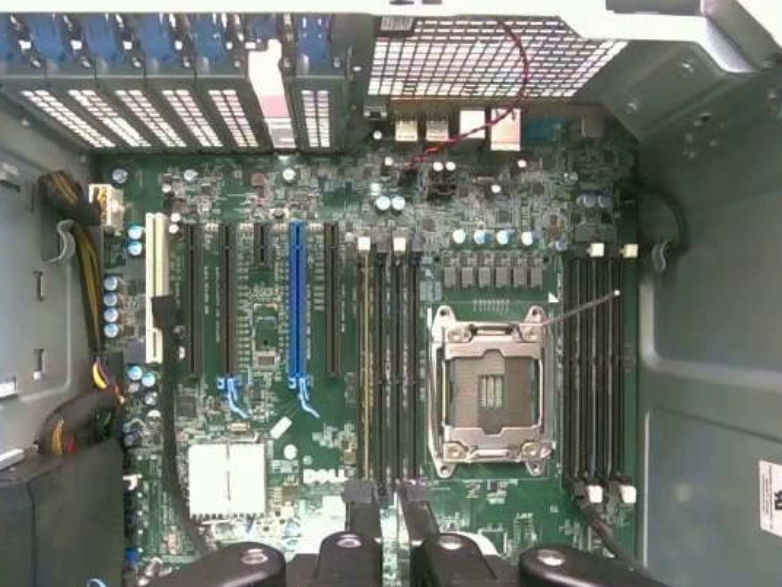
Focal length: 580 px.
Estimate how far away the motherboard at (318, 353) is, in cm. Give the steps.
Real span ≈ 30.7 cm
Endpoints: (126, 366), (635, 333)
Apparent span = √((635 − 126)² + (366 − 333)²) = 510 px
Depth = focal length × real span ÷ apparent span = 580 × 30.7 ÷ 510 = 34.9 cm
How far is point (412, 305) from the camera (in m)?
0.34
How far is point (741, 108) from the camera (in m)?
0.24
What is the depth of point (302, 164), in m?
0.34
